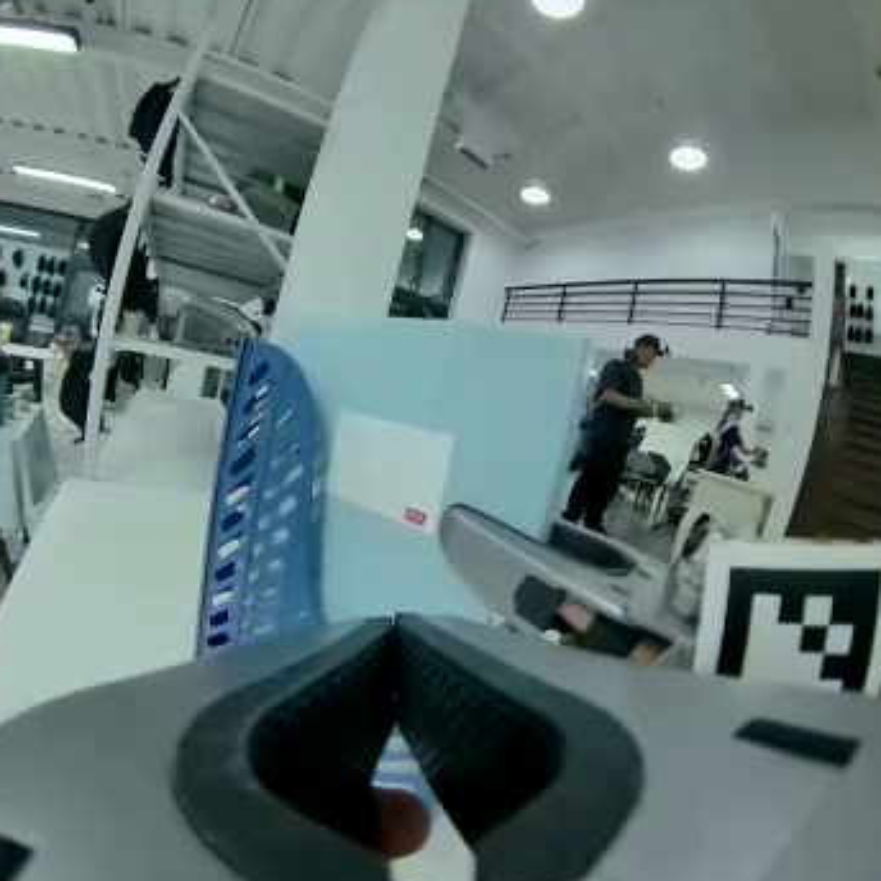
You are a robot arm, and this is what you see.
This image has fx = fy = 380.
**Question:** Work out how far the white label is from the camera's viewpoint. A rough figure will do.
**Answer:** 0.22 m

**Question:** The white label: how wide? A rough figure will do.
**Answer:** 0.05 m

**Question:** What's the camera's distance to the folder? A rough figure will do.
**Answer:** 0.27 m

